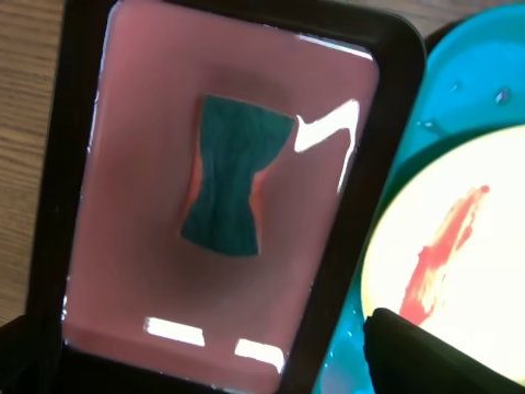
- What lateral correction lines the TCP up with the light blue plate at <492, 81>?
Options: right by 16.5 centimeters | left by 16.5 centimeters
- right by 16.5 centimeters
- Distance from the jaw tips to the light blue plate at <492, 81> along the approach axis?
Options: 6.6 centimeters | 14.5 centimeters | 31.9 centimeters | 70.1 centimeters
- 14.5 centimeters
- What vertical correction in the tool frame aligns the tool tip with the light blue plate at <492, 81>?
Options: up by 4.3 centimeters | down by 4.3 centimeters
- up by 4.3 centimeters
